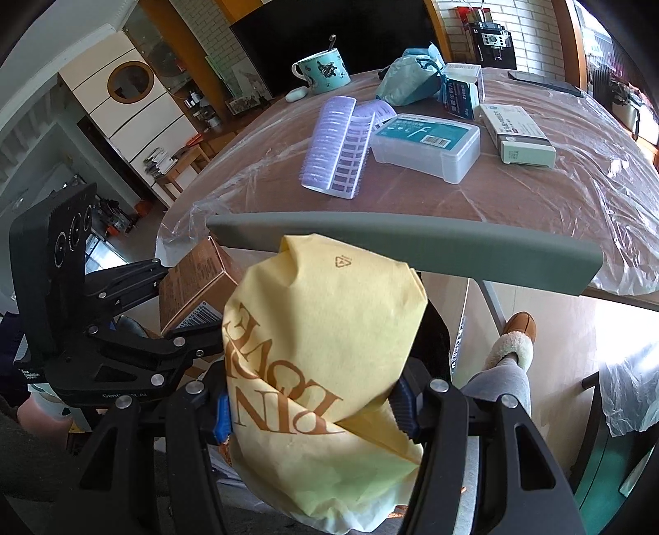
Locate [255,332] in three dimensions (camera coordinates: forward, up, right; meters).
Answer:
(0.084, -0.019, -0.021)

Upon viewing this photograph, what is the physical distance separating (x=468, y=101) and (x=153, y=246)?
9.341 ft

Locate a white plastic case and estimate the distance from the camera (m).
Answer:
(428, 144), 0.146 m

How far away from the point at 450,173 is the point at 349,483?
0.602 feet

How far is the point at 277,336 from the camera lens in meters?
0.08

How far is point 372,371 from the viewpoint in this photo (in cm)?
7.9

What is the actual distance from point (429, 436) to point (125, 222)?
4610 mm

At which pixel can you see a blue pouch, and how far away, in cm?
(407, 78), 20.0 cm

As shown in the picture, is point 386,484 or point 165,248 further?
point 165,248

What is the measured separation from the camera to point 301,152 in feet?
0.85

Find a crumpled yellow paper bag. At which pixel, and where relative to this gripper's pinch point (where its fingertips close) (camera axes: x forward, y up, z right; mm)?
(325, 350), offset (-51, 14, 2)

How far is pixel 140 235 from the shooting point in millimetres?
2746

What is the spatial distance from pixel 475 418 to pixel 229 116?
9.025 feet

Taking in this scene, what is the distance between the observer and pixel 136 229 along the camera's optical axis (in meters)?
3.01

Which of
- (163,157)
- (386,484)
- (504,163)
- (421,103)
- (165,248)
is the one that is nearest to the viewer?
(386,484)

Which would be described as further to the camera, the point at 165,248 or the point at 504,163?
the point at 165,248

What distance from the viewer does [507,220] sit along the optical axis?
11.9 centimetres

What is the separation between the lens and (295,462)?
0.07 m

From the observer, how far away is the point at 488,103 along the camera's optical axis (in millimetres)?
194

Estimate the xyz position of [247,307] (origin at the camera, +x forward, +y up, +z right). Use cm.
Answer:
(8.8, -1.1, -2.5)
